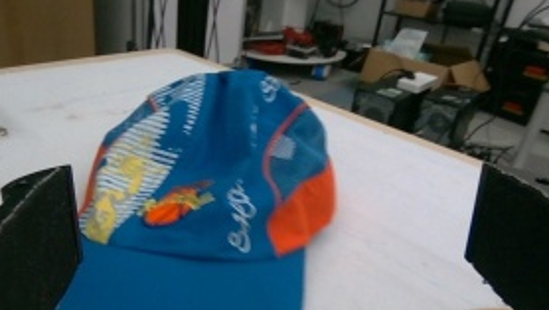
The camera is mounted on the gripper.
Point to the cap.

(204, 196)

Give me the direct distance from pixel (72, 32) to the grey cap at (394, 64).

not in view

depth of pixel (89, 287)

0.19 m

